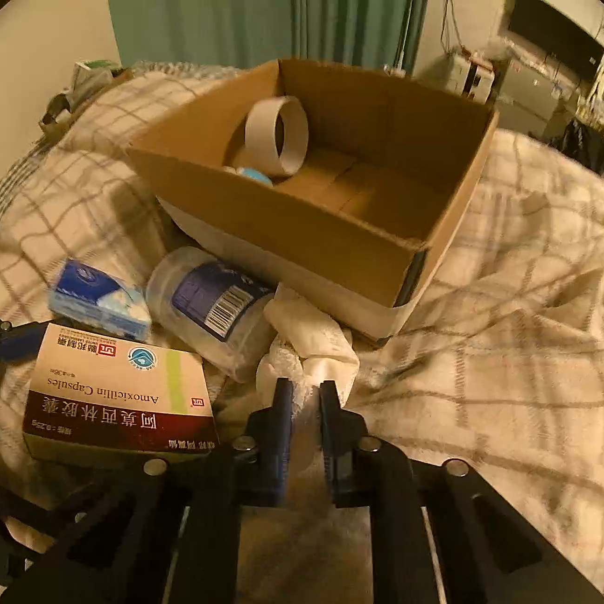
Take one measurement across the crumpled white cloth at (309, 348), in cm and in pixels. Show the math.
Actual size: about 4.2 cm
Edge pixels: (271, 344), (355, 353)
Size in pixels = sqrt((355 - 271)^2 + (353 - 344)^2) = 84 px
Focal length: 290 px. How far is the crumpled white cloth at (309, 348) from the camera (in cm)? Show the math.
Depth = focal length * actual size / size in pixels = 290 * 4.2 / 84 = 14.5 cm
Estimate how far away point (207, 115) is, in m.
0.19
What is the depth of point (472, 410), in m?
0.12
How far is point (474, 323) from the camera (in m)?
0.17
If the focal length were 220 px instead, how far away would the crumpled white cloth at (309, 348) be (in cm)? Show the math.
Depth = focal length * actual size / size in pixels = 220 * 4.2 / 84 = 11.0 cm
